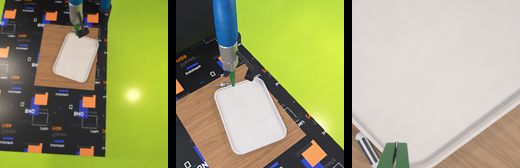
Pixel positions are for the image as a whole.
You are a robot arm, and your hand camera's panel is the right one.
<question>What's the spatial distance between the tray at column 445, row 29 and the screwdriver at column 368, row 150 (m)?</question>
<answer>Around 0.167 metres.</answer>
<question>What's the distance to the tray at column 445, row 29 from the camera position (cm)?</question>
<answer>Depth: 19.5 centimetres.</answer>
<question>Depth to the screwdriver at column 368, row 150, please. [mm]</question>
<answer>The camera is 198 millimetres from the screwdriver at column 368, row 150.</answer>
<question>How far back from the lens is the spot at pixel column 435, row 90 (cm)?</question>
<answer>Maybe 20.8 centimetres.</answer>
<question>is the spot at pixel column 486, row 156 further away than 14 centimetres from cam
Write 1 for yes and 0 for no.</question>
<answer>1</answer>
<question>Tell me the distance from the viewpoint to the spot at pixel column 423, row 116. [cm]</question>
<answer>21.2 centimetres, roughly.</answer>
